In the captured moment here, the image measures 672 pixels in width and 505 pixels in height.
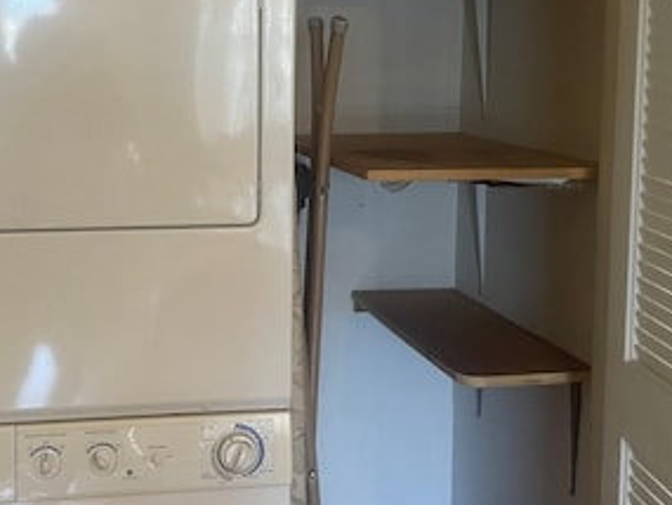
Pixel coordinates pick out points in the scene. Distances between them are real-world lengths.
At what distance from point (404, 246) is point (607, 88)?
3.11ft

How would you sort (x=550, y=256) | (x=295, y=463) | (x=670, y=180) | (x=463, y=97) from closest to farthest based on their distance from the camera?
1. (x=670, y=180)
2. (x=295, y=463)
3. (x=550, y=256)
4. (x=463, y=97)

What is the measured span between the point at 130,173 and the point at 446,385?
1.30 m

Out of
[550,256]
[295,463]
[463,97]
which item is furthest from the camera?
[463,97]

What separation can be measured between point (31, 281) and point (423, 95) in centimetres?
124

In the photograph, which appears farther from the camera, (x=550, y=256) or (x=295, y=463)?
(x=550, y=256)

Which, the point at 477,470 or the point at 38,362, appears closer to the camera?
the point at 38,362

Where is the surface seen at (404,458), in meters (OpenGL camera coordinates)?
(0.17, -0.51, -2.67)

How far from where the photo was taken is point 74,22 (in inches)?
60.0

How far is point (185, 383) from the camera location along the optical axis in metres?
1.68

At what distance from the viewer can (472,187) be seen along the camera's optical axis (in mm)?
2455

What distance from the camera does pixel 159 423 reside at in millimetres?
1669

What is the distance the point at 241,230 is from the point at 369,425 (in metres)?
1.10

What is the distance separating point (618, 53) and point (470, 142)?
76 cm

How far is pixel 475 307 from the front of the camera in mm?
2433

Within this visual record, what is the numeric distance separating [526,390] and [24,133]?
1216mm

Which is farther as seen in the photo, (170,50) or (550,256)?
(550,256)

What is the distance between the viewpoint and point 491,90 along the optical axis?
2.41m

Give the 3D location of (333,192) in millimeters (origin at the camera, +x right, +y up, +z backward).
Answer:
(-7, 145, -2471)

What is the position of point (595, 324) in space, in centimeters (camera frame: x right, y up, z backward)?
(44, -12, -182)

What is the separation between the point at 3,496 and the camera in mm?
1625

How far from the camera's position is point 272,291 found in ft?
5.51

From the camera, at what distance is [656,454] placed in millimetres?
1544
